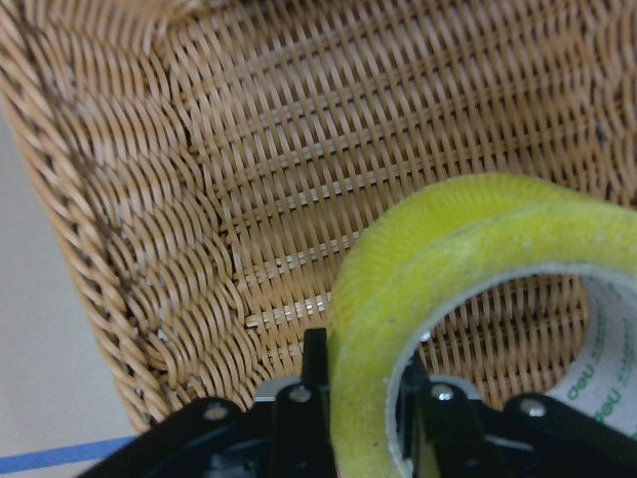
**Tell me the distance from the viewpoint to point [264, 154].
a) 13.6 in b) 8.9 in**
b

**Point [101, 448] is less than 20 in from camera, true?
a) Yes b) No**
a

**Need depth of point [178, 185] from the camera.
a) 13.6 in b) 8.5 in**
b

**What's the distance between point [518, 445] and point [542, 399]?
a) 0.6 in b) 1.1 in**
b

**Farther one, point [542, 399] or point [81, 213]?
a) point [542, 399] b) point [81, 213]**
b

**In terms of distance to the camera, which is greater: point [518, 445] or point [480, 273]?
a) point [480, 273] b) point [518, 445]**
a

